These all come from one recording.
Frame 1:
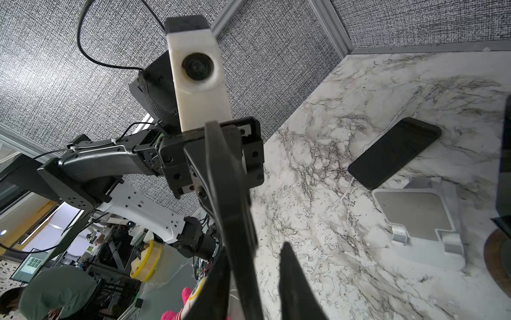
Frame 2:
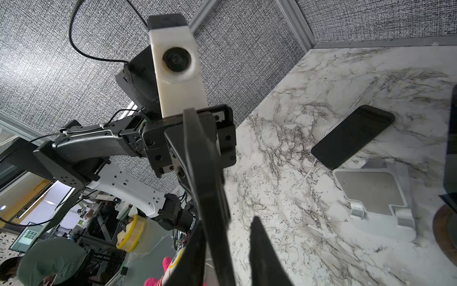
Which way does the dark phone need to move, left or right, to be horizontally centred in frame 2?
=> left
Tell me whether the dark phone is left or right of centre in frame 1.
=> right
